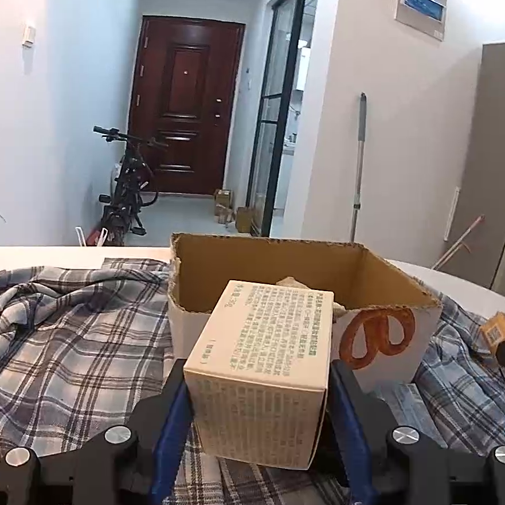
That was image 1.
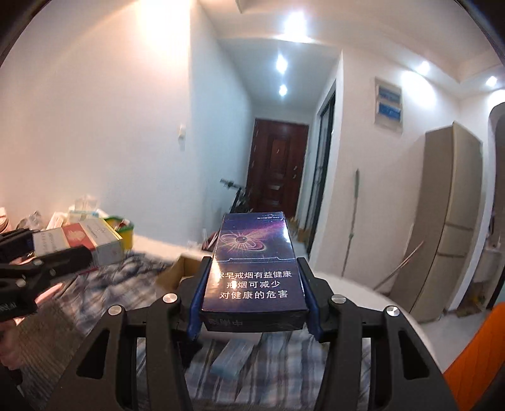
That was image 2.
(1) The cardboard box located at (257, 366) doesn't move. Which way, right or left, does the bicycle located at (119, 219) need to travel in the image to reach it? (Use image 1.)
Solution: Right.
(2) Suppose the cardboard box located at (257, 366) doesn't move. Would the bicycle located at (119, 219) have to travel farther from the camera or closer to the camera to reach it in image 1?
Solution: Closer.
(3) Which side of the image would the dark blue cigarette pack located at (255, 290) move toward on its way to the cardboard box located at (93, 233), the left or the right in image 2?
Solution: Left.
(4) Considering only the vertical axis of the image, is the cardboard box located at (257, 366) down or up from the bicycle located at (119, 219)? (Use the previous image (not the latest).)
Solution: Down.
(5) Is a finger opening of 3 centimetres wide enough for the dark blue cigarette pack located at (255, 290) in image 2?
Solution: No.
